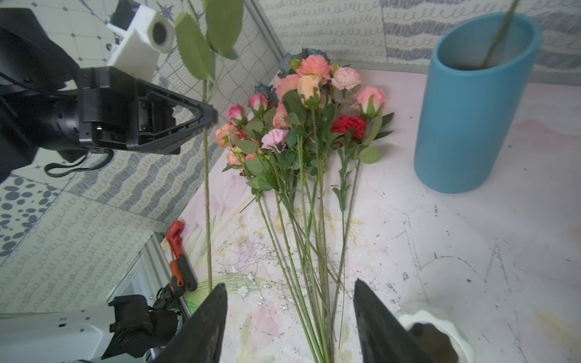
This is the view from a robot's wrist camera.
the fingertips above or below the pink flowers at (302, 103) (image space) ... below
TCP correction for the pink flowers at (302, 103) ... 2.7 centimetres to the right; 2.7 centimetres up
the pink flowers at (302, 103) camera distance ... 42.1 centimetres
